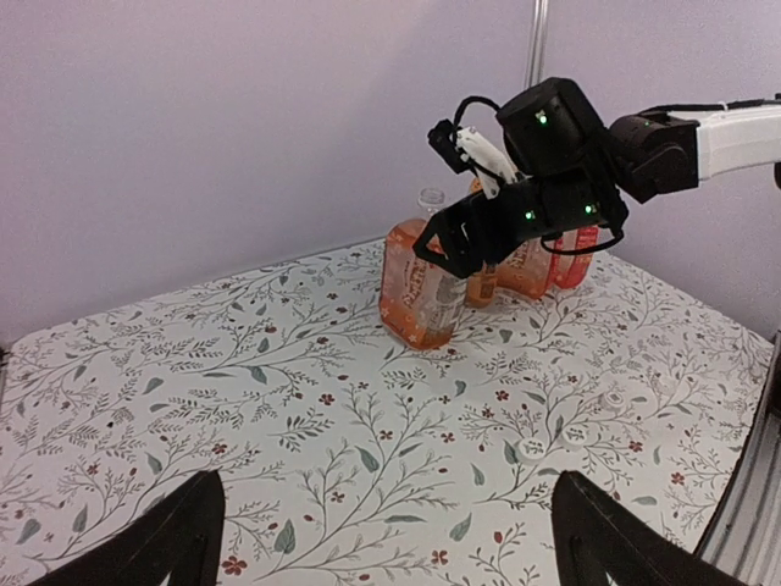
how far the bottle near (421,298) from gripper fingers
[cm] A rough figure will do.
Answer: 40 centimetres
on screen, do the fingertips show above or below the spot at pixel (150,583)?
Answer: above
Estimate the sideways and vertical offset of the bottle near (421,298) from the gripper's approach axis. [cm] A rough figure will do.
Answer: 4 centimetres right, 13 centimetres down
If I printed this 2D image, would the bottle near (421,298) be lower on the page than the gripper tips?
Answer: no
